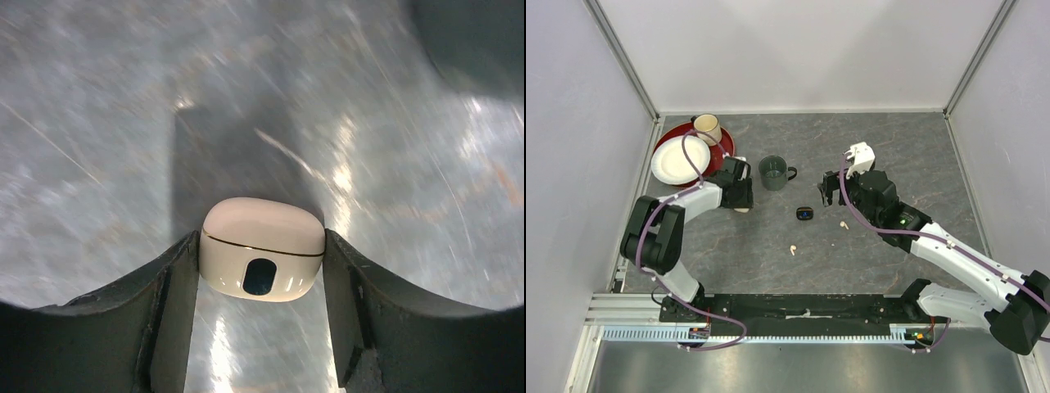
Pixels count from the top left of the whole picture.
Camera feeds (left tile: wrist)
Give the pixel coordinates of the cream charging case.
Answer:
(260, 242)

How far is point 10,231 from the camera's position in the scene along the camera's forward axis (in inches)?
5.74

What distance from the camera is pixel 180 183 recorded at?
14.2cm

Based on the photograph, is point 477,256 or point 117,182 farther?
point 477,256

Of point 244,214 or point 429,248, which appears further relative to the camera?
point 429,248

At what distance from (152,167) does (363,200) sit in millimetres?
97

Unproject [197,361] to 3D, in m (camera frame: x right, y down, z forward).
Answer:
(-0.039, 0.093, 0.181)

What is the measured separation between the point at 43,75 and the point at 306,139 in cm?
10.7

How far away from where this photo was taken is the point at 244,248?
12.6cm

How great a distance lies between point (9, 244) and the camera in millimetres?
148

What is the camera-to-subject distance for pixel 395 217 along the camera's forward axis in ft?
0.509

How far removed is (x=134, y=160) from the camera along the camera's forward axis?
138 mm

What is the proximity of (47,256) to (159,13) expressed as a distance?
0.397 feet

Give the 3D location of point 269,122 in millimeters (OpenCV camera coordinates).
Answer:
(1, -32, 135)

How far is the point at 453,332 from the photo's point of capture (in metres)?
0.046

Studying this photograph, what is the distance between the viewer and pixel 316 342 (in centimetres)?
18.1

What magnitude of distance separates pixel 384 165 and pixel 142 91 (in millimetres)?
109

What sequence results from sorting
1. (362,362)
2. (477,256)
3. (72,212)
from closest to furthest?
1. (362,362)
2. (72,212)
3. (477,256)
